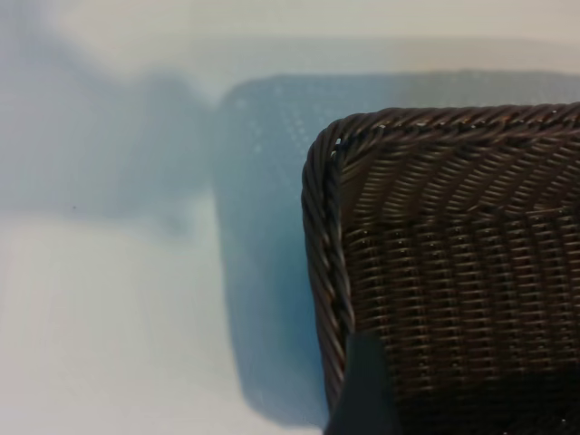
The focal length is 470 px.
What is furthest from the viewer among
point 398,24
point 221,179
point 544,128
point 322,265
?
point 398,24

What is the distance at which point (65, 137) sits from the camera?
293 mm

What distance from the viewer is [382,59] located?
0.368 meters

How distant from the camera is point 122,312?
0.279 m

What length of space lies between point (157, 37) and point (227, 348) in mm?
213

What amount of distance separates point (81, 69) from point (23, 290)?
0.465ft

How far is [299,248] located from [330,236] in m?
0.098

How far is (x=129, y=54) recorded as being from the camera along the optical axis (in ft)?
1.036

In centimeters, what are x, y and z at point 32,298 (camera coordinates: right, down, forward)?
(-14.9, 5.3, 26.8)

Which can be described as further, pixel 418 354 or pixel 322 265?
pixel 418 354

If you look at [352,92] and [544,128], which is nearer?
[544,128]

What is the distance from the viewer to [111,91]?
0.307 metres

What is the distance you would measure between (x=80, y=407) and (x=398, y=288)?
202 millimetres

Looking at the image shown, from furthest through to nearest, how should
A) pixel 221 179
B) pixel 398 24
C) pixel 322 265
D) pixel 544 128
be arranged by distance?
pixel 398 24
pixel 221 179
pixel 544 128
pixel 322 265

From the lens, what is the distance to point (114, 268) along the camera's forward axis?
11.15 inches

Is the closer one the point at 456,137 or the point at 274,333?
the point at 456,137

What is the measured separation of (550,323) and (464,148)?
0.158 meters

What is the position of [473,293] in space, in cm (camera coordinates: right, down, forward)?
(12.2, 6.0, 32.4)

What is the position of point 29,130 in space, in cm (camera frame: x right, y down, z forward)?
(-16.2, -4.6, 28.8)

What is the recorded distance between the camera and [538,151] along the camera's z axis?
28.2cm

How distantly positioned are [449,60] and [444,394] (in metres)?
0.254

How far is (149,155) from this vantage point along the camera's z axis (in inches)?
11.96

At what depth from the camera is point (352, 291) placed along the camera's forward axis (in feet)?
1.001
